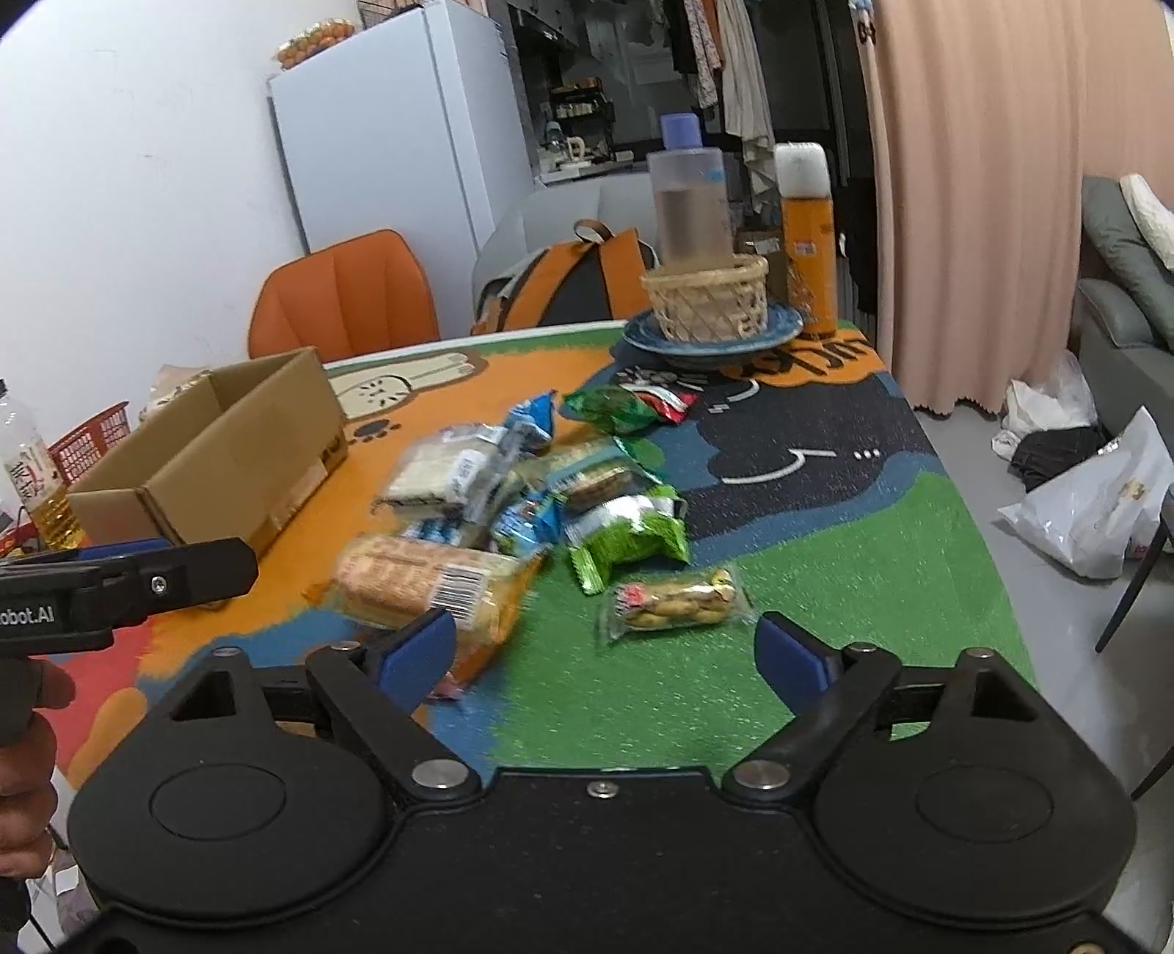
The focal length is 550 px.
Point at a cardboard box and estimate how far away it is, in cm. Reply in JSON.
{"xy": [230, 459], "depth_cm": 30.1}
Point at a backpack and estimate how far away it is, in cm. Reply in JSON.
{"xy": [585, 279], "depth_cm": 85.6}
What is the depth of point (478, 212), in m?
1.141
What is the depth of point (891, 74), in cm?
105.6
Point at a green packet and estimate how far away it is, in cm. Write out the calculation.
Position in the image: (633, 528)
Edge pixels: (570, 558), (682, 519)
Size in pixels = √((682 − 570)² + (558 − 519)²) = 119 px
Real size ≈ 6.0 cm
Distance = focal length × real size / size in pixels = 550 × 6.0 / 119 = 27.7 cm
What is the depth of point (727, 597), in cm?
22.5
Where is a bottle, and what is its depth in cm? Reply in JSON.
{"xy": [687, 173], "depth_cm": 38.7}
